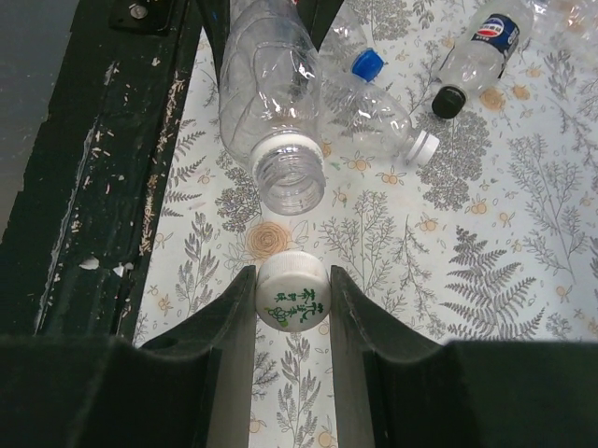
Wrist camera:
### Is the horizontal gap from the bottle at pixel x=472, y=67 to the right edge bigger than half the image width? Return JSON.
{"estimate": "no"}

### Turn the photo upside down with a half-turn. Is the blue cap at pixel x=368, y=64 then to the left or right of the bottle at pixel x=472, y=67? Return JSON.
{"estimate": "right"}

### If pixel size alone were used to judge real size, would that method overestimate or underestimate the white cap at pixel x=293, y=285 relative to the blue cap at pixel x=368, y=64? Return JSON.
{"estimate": "overestimate"}

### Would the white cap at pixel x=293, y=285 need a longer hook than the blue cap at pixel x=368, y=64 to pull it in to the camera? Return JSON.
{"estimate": "no"}

